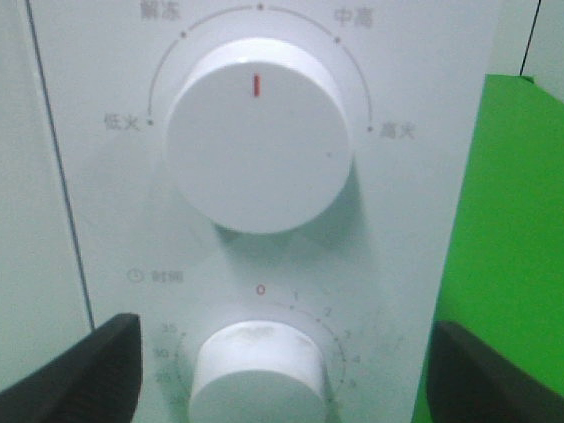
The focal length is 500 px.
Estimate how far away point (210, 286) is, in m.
0.128
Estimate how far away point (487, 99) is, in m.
0.755
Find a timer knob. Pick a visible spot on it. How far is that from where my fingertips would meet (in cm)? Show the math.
Where the fingertips would meet: at (291, 352), depth ≈ 12.0 cm
Timer knob: at (259, 386), depth ≈ 12.4 cm
Ahead = object depth - fingertip depth = 12.4 - 12.0 = 0.4 cm
Right of the fingertips ≈ -0.8 cm
Down from the fingertips ≈ 0.9 cm
Distance = sqrt(ahead^2 + right^2 + down^2) = sqrt(0.4^2 + (-0.8)^2 + 0.9^2) = 1.3 cm
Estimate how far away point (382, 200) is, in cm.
11.7
